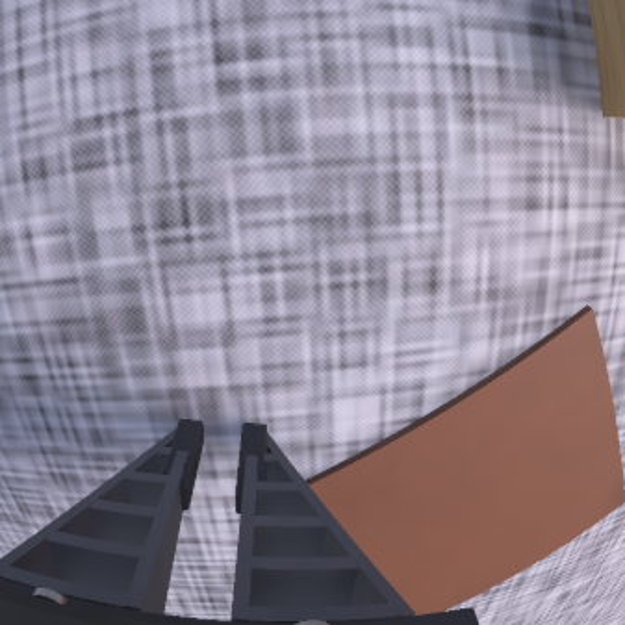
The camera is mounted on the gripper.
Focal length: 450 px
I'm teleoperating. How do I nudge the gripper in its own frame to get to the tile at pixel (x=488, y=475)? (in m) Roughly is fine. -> Shift 0.08 m right, 0.02 m down and 0.00 m back.
